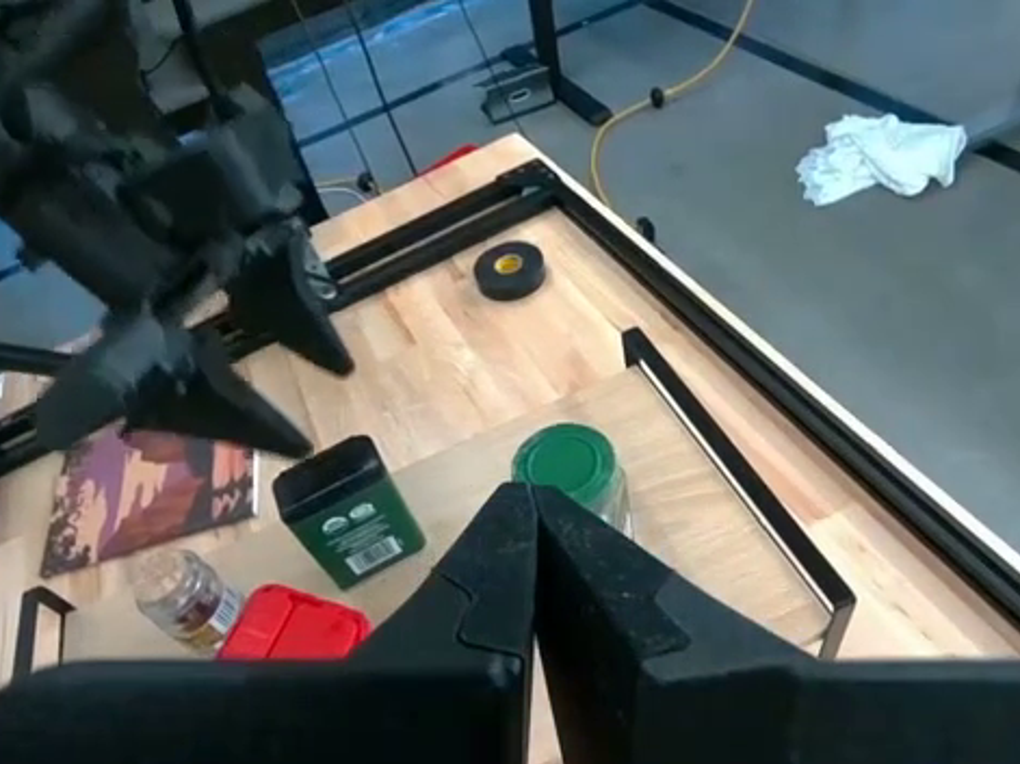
Which of the green-lidded jar near column 566, row 455 or the black tape roll near column 507, row 269 would a wiper moving upward from the image's bottom border reach sooner?
The green-lidded jar
Of the green-lidded jar near column 566, row 455 and the black bar near column 642, row 356, is the black bar near column 642, row 356 the one that isn't nearer the camera?
Yes
